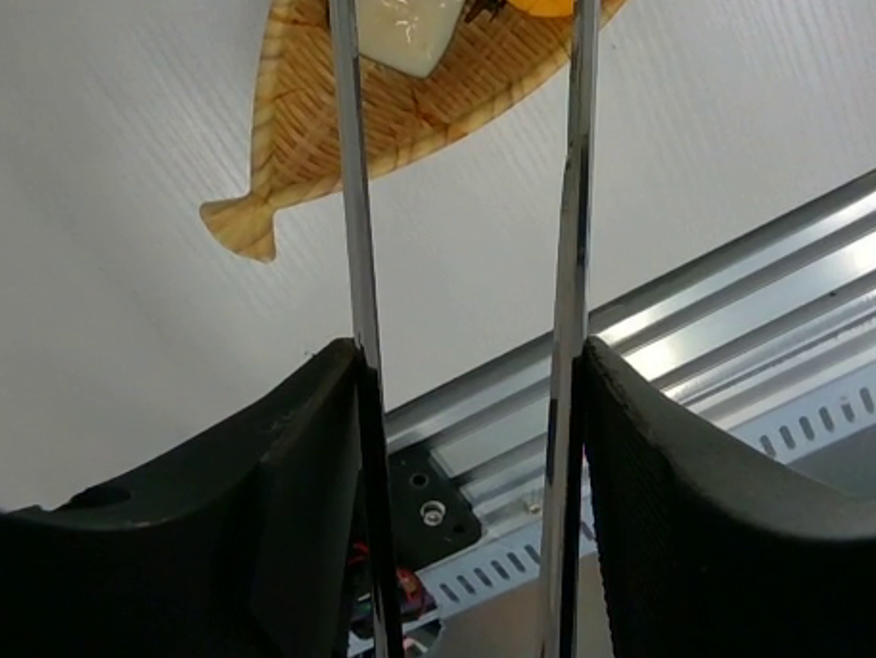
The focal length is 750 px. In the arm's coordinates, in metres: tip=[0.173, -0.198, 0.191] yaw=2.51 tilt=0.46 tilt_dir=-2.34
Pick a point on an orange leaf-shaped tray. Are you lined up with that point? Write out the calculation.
Orange leaf-shaped tray: pixel (501, 58)
Spot straight below the gripper: (446, 150)
Error right in the image ≈ 0.022 m
Error up in the image ≈ 0.031 m
Image right, in the arm's axes = (cos(yaw), sin(yaw)) = (cos(2.51), sin(2.51)) = (-0.807, 0.590)
Image up, in the arm's axes = (-sin(yaw), cos(yaw)) = (-0.590, -0.807)
Move = error right × image right + error up × image up = 0.022 × (-0.807, 0.590) + 0.031 × (-0.590, -0.807) = (-0.036, -0.012) m
Goal = tip + move = (0.173, -0.198) + (-0.036, -0.012) = (0.137, -0.210) m
Length of the move = √((-0.036)² + (-0.012)²) = 0.038 m
Lined up (within 0.02 m)? 0.038 ≥ 0.02, so no
